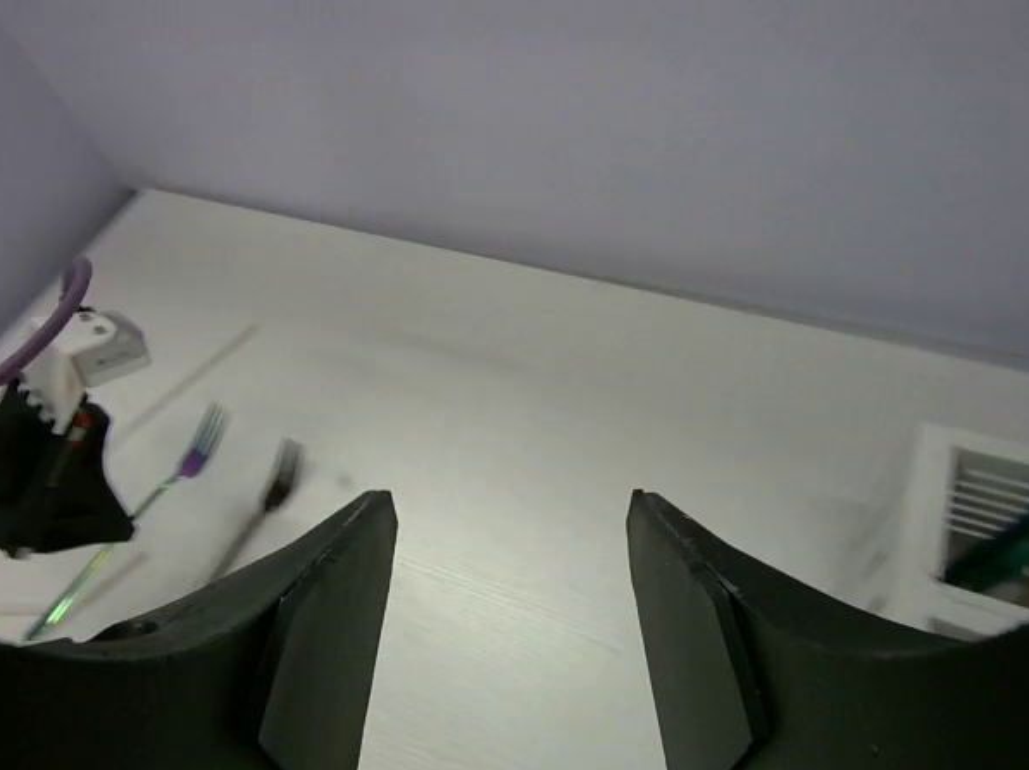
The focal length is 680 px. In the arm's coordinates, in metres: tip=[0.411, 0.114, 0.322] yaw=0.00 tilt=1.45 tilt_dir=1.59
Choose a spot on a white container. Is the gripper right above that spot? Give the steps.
White container: at (964, 483)
Where the gripper would land: (606, 737)
Offset right in the image ≈ 0.202 m
Offset up in the image ≈ 0.102 m
Image right, in the arm's axes = (cos(yaw), sin(yaw)) = (cos(0.00), sin(0.00)) = (1.000, 0.000)
Image up, in the arm's axes = (-sin(yaw), cos(yaw)) = (0.000, 1.000)
Move = offset right · image right + offset up · image up = 0.202 · (1.000, 0.000) + 0.102 · (0.000, 1.000) = (0.202, 0.102) m
New position = tip + move = (0.411, 0.114) + (0.202, 0.102) = (0.613, 0.216) m
Length of the move = √(0.202² + 0.102²) = 0.226 m
Lined up (within 0.02 m)? 0.226 ≥ 0.02, so no
